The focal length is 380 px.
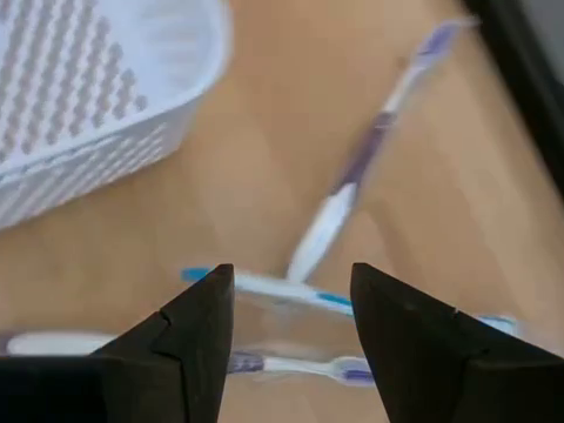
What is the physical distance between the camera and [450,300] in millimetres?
209

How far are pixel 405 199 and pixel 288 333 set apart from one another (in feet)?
0.312

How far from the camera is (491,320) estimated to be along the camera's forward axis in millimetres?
213

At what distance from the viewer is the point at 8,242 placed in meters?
0.154

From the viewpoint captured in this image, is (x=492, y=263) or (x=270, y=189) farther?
(x=492, y=263)

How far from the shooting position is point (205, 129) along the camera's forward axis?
0.186 m

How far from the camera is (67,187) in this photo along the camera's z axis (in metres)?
0.139

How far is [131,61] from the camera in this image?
0.178 meters

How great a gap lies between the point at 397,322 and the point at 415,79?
179 millimetres

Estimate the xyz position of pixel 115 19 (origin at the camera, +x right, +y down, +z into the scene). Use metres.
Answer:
(-0.081, -0.094, 0.179)

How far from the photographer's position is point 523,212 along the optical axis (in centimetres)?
23.0

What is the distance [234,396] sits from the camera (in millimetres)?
172

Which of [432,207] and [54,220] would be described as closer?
[54,220]

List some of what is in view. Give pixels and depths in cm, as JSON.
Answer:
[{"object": "white basket", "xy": [18, 118], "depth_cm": 16.0}, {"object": "blue-tipped toothbrush", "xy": [276, 288], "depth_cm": 18.4}]

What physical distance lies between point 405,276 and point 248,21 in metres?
0.159

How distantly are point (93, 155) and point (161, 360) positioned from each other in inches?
3.35

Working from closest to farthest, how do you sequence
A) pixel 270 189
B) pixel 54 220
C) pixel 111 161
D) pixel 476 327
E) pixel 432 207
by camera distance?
pixel 476 327 < pixel 111 161 < pixel 54 220 < pixel 270 189 < pixel 432 207

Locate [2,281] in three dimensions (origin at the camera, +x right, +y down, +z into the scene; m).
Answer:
(-0.119, 0.030, 0.152)
